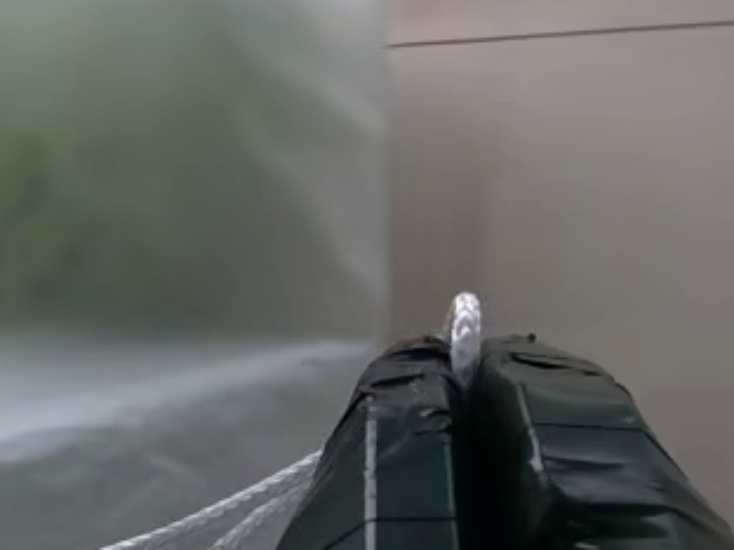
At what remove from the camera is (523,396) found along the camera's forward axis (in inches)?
2.98

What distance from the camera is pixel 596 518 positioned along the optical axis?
6.3 centimetres

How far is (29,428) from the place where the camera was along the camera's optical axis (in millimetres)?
138

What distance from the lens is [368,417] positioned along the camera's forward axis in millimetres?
75

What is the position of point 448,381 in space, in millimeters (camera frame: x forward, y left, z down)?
(84, -7, 10)

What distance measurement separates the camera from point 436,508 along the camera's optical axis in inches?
2.56

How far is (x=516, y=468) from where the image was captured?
2.77 inches

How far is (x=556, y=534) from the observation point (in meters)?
0.063

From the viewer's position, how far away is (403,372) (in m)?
0.086

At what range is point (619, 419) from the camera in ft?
0.238
